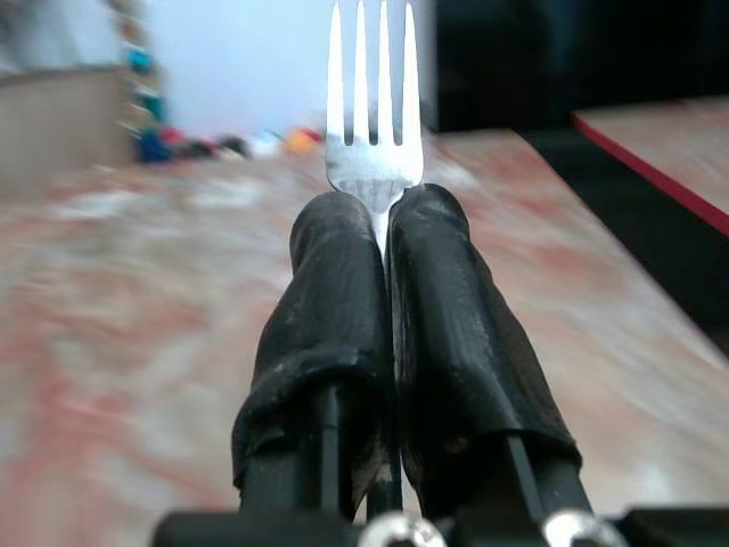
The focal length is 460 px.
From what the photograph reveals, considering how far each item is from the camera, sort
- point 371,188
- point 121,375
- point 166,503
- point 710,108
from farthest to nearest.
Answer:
point 710,108
point 121,375
point 166,503
point 371,188

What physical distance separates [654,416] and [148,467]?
279 millimetres

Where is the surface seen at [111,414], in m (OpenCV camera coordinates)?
(-0.159, 0.090, 0.291)

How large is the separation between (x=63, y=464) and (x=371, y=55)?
0.912 feet

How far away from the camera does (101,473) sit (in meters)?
0.252

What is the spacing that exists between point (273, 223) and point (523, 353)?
490 millimetres

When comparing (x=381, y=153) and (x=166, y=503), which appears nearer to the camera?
(x=381, y=153)

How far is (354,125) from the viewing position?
4.20 inches

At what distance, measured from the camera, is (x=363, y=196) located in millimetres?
101

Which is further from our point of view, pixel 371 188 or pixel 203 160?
pixel 203 160

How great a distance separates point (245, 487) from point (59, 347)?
0.372 meters

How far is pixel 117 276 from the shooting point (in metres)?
0.460

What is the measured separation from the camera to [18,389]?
32.3 cm

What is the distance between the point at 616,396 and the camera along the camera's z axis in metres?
0.267

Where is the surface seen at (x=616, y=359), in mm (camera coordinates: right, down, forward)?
(164, 57, 295)

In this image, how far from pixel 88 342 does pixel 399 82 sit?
354 mm

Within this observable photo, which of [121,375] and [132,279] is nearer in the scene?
[121,375]

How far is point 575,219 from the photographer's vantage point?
483 millimetres

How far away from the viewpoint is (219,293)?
1.348 ft

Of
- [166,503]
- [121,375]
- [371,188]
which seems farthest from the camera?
[121,375]

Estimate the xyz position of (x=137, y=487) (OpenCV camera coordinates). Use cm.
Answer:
(-11.8, 11.3, 24.2)

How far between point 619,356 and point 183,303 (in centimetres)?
33.9

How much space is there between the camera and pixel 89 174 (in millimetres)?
870
